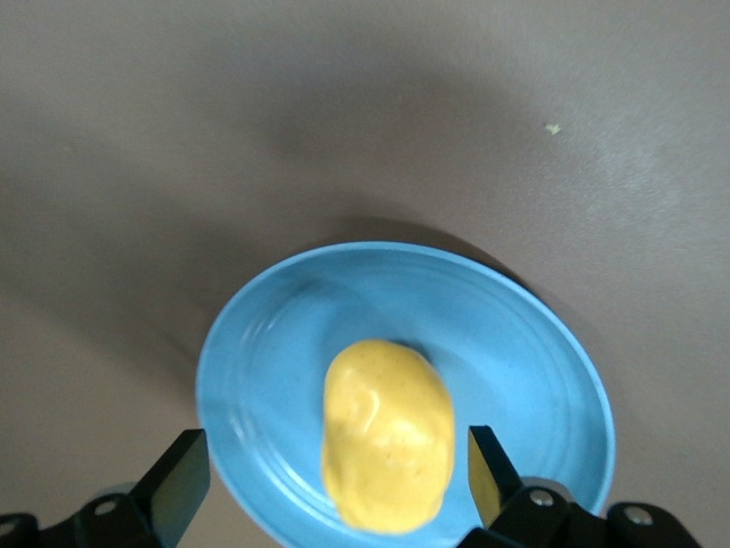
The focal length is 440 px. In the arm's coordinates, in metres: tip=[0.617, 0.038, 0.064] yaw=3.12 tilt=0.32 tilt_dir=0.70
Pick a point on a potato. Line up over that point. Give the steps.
Potato: pixel (387, 435)
Where the gripper would land: (348, 413)
Gap right in the image ≈ 0.016 m
Gap up in the image ≈ -0.007 m
Image right, in the arm's axes = (cos(yaw), sin(yaw)) = (cos(3.12), sin(3.12)) = (-1.000, 0.022)
Image up, in the arm's axes = (-sin(yaw), cos(yaw)) = (-0.022, -1.000)
Move = gap right · image right + gap up · image up = 0.016 · (-1.000, 0.022) + (-0.007) · (-0.022, -1.000) = (-0.016, 0.007) m
Target = tip + move = (0.617, 0.038) + (-0.016, 0.007) = (0.601, 0.045) m
Length of the move = √((-0.016)² + 0.007²) = 0.017 m
Lined up before moving (within 0.02 m)? 0.017 < 0.02, so yes
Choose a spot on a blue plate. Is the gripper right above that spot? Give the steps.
Blue plate: pixel (536, 343)
Where the gripper would land: (348, 413)
Gap right in the image ≈ 0.075 m
Gap up in the image ≈ 0.020 m
Image right, in the arm's axes = (cos(yaw), sin(yaw)) = (cos(3.12), sin(3.12)) = (-1.000, 0.022)
Image up, in the arm's axes = (-sin(yaw), cos(yaw)) = (-0.022, -1.000)
Move = gap right · image right + gap up · image up = 0.075 · (-1.000, 0.022) + 0.020 · (-0.022, -1.000) = (-0.075, -0.018) m
Target = tip + move = (0.617, 0.038) + (-0.075, -0.018) = (0.542, 0.020) m
Length of the move = √((-0.075)² + (-0.018)²) = 0.077 m
Lined up (within 0.02 m)? 0.077 ≥ 0.02, so no
